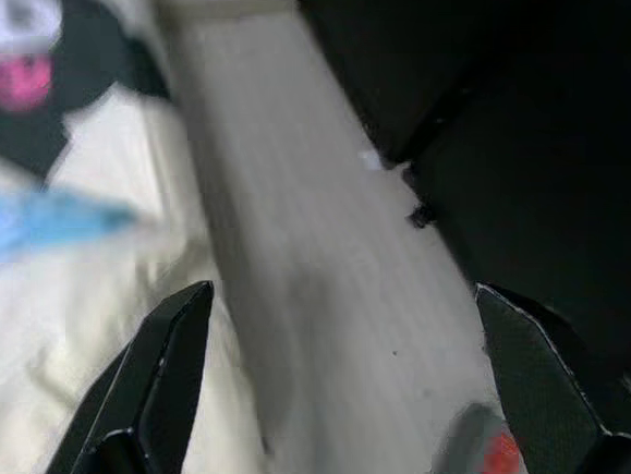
depth of the spot at column 390, row 225 - 100 centimetres
the spot at column 389, row 402 distance to camera - 83 centimetres
the spot at column 404, row 219 distance from lens - 101 centimetres
range to the spot at column 415, row 277 - 95 centimetres
